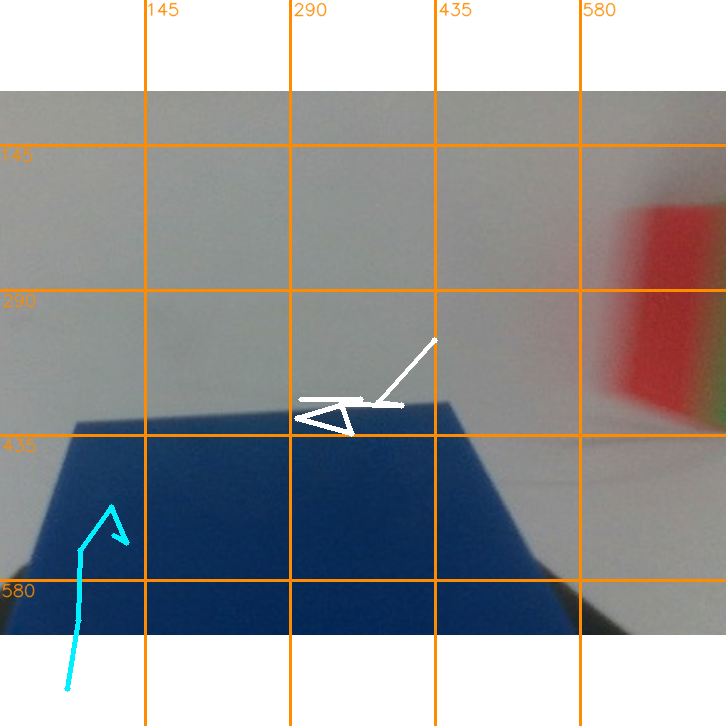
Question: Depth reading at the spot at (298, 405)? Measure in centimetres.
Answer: 23.8 cm

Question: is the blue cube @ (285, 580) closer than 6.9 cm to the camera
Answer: Nope

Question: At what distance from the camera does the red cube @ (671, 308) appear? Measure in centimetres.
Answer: 23.5 cm

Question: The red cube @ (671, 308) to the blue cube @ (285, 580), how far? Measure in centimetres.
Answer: 16.4 cm

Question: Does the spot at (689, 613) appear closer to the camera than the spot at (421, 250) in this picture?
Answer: Nope

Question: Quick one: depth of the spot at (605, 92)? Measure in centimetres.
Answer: 24.0 cm

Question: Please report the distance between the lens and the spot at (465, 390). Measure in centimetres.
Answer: 24.8 cm

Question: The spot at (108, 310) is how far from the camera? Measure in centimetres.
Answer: 22.2 cm

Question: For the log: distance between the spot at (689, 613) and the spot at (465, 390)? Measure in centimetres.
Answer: 9.6 cm

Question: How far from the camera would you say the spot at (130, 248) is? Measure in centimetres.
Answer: 22.0 cm

